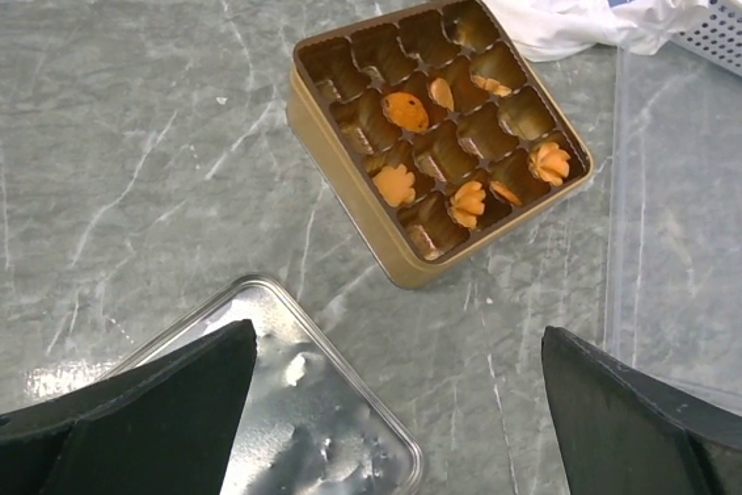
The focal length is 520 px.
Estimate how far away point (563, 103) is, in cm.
49.4
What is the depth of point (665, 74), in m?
0.553
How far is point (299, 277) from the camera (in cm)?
36.8
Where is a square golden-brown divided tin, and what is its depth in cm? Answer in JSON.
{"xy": [435, 134], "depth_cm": 38.9}
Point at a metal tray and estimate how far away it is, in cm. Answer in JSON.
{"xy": [324, 469], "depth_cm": 33.6}
